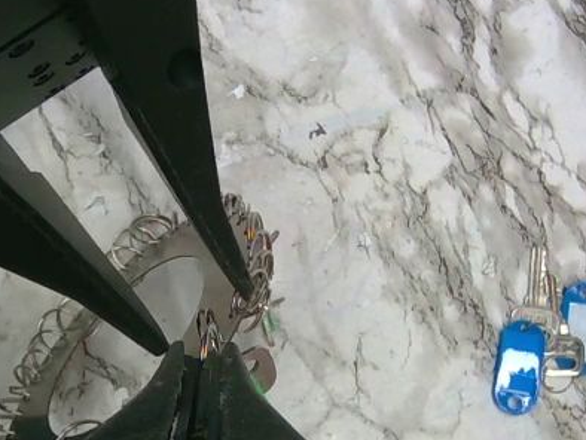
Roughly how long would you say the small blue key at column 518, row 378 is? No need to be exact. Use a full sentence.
In the real world, the longest dimension of the small blue key at column 518, row 378 is about 2 inches.
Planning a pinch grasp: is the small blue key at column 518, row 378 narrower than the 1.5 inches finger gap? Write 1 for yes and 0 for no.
1
